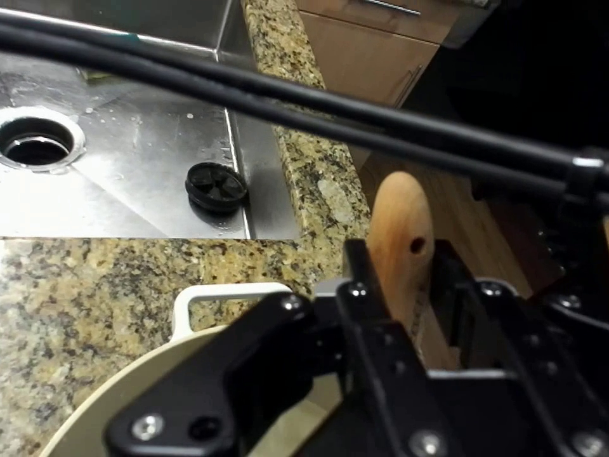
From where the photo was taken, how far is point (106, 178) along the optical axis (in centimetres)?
63.5

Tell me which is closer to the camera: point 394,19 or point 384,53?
point 394,19

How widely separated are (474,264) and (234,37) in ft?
4.596

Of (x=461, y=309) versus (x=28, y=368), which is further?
(x=28, y=368)

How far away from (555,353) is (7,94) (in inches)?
29.65

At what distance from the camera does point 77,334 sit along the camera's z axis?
35.0 cm

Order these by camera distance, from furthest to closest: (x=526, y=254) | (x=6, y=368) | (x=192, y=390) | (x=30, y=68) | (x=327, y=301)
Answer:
(x=526, y=254), (x=30, y=68), (x=6, y=368), (x=327, y=301), (x=192, y=390)

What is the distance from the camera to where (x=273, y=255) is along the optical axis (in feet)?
1.484

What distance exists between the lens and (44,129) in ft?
2.158

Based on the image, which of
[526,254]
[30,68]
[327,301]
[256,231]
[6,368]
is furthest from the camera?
[526,254]

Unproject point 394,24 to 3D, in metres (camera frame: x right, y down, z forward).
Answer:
(0.228, -0.514, 1.167)

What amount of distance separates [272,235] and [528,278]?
162.4 centimetres

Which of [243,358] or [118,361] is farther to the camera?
[118,361]

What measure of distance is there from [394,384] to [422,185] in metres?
2.006

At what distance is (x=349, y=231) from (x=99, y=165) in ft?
1.200

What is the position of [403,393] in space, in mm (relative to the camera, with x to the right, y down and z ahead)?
(18, 30, 84)

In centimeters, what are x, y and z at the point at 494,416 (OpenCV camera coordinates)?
(3.7, 3.6, 8.9)

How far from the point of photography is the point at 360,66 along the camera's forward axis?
1259mm

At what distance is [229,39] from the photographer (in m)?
0.792

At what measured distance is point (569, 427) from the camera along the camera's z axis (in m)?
0.077

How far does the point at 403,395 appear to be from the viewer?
83 mm

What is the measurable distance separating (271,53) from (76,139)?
0.295 meters

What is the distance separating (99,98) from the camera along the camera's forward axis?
2.324 ft
